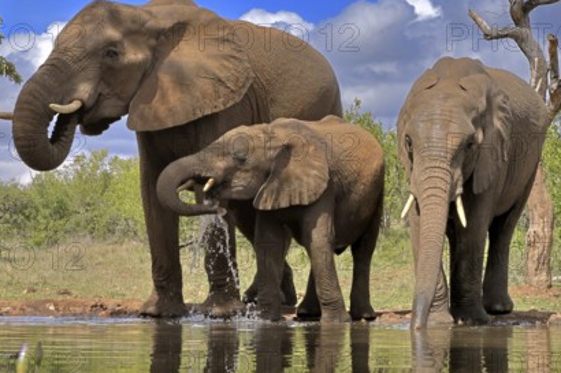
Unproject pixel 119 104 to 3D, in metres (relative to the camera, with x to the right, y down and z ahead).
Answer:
(-1.60, -0.82, 12.52)

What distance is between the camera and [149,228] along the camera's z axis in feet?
43.6

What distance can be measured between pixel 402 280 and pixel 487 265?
270 inches

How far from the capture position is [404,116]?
12.4m

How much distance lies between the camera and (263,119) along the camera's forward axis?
13810 mm

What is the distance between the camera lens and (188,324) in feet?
39.1

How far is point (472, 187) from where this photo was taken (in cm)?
1214

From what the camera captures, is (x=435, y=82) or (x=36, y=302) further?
(x=36, y=302)

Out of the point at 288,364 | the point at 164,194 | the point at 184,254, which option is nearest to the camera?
the point at 288,364

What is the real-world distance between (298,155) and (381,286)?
340 inches

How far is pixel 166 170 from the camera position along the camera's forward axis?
481 inches

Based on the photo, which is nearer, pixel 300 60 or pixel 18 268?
pixel 300 60

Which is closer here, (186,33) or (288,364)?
(288,364)

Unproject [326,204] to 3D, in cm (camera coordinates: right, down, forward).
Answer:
(46, 18, 1267)

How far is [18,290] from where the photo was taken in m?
20.6

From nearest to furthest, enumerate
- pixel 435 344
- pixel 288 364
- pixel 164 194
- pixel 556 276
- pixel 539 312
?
pixel 288 364 < pixel 435 344 < pixel 164 194 < pixel 539 312 < pixel 556 276

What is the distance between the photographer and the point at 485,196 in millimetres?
12321

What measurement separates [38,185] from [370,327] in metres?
48.9

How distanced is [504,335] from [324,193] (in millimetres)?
2905

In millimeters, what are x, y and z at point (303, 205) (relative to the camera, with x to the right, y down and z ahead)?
(228, 193, 12662)

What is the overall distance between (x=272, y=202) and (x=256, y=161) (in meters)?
0.44

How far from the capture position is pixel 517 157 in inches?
552

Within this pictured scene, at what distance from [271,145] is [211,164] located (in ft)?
2.21
